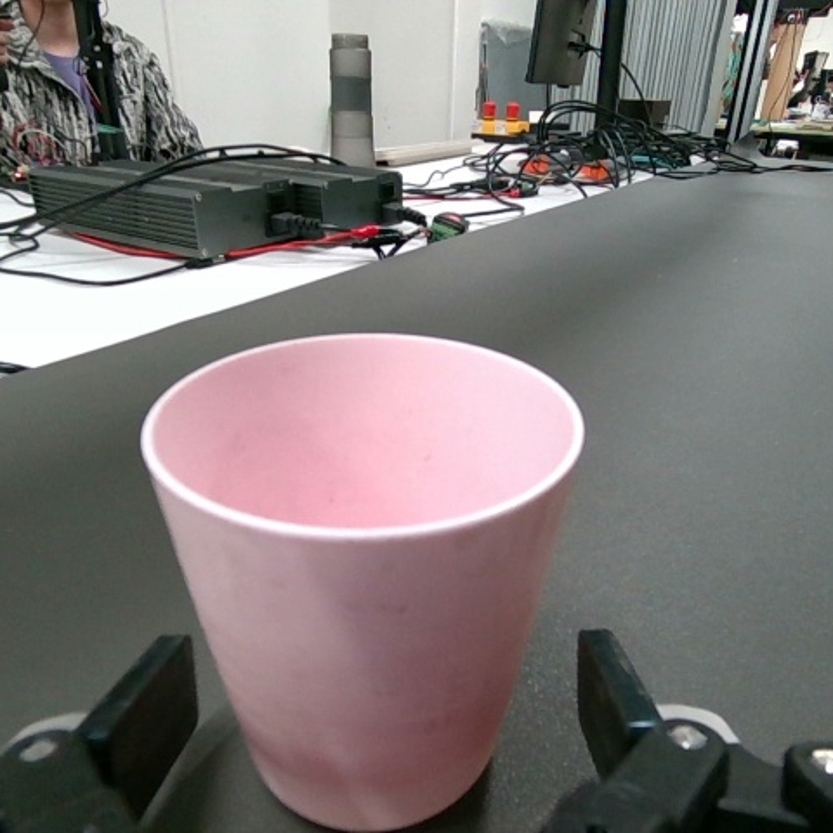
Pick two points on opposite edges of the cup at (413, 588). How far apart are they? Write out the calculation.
Physical size ≈ 9.7 cm
Endpoints: (328, 338), (478, 776)
Size in the image = √((478 − 328)² + (776 − 338)²) = 463 px
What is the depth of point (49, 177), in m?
0.629
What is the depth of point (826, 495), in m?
0.250
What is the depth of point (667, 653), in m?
0.177
